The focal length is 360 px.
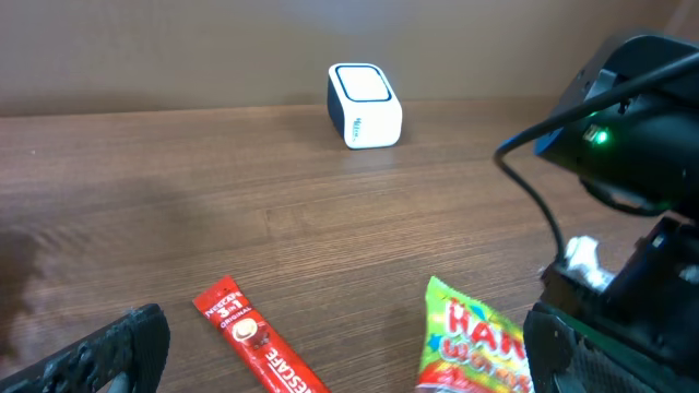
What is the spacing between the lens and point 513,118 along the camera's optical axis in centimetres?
67.9

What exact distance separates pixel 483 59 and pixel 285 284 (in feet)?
2.029

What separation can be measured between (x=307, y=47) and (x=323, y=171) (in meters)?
0.246

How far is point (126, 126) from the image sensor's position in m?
0.503

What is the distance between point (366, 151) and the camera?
51.5 cm

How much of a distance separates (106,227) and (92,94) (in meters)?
0.287

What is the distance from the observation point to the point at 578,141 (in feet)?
0.510

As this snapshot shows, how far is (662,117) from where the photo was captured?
0.141 m

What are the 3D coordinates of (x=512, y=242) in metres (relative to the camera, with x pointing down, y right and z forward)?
(0.050, 0.176, 0.384)

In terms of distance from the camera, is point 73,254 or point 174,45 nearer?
point 73,254

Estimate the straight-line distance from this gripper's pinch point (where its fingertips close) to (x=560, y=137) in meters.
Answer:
0.129

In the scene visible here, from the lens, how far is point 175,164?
1.443 feet

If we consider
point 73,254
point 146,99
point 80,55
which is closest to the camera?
point 73,254

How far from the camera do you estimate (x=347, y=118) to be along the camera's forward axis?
48.7cm

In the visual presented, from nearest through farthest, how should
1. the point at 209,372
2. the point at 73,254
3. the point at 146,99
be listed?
the point at 209,372 < the point at 73,254 < the point at 146,99

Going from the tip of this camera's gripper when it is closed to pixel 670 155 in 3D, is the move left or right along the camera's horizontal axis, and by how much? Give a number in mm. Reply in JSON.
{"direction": "right", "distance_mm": 131}

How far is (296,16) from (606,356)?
1.918 feet

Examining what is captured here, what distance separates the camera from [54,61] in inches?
18.76

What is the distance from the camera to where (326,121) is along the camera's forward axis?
0.579 metres

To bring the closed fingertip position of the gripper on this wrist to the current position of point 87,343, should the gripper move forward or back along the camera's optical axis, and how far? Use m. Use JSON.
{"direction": "back", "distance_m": 0.025}

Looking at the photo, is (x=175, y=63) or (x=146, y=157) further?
(x=175, y=63)

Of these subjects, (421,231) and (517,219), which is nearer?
(421,231)

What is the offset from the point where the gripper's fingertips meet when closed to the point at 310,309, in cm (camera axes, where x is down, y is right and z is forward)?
(5.8, -3.2, 19.6)

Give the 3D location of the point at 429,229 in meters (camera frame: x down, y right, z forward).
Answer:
(0.036, 0.087, 0.388)

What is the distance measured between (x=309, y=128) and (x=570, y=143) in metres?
0.437

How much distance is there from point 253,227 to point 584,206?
0.415 meters

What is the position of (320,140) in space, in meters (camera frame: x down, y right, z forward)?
(-0.085, -0.045, 0.528)
